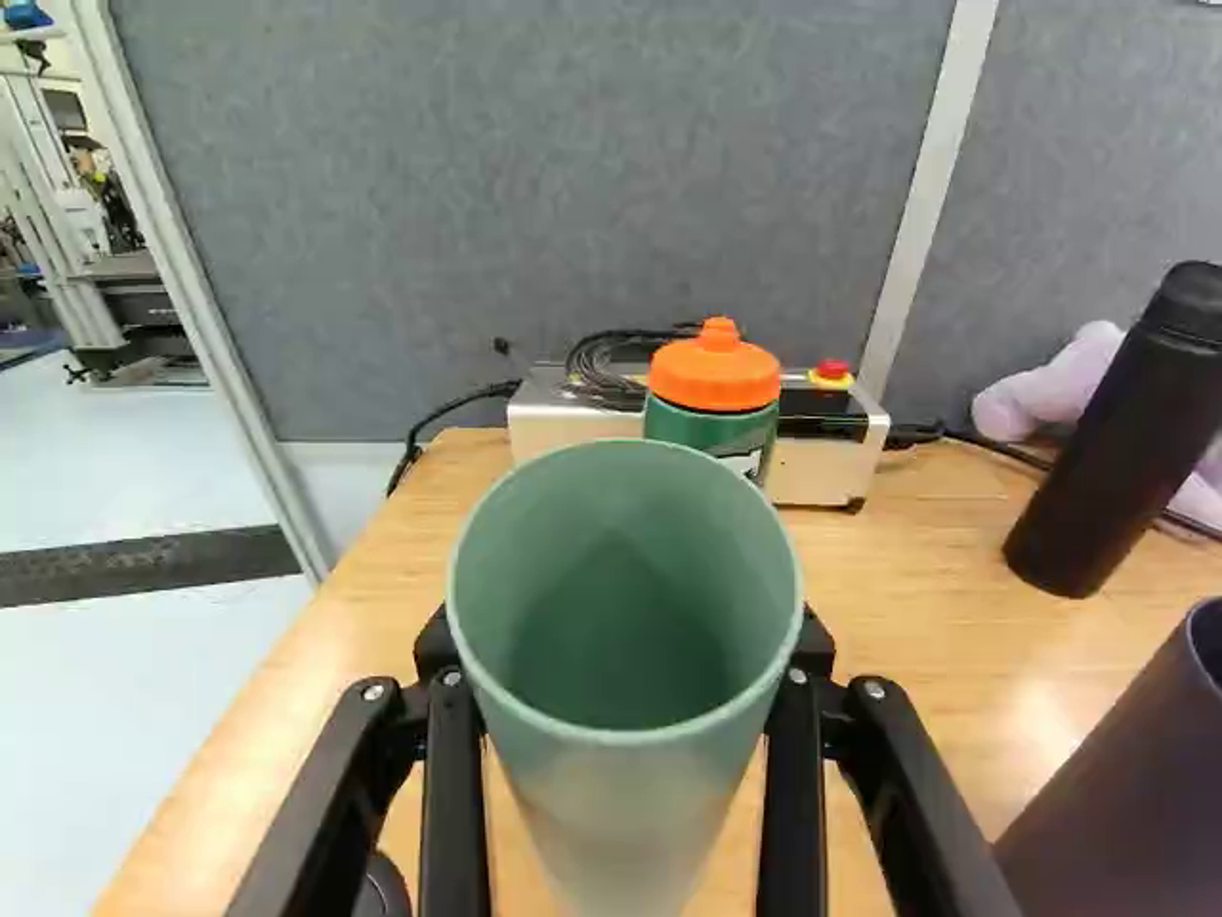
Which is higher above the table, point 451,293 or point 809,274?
Point 809,274.
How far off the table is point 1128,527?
7.6 cm.
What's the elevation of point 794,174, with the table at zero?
28.4 cm.
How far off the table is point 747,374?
20.3 cm.
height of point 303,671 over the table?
0.0 cm.
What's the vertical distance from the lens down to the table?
28.6 cm.
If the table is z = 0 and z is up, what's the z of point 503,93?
35.0 cm.
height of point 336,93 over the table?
35.2 cm.
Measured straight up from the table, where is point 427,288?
16.1 cm.
